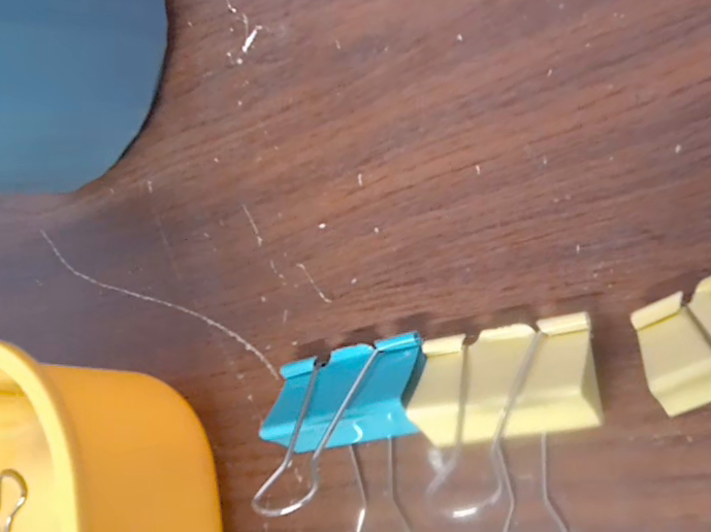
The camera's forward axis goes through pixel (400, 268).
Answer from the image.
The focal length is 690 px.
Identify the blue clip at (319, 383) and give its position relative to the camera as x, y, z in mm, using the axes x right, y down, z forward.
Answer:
(-39, 31, 217)
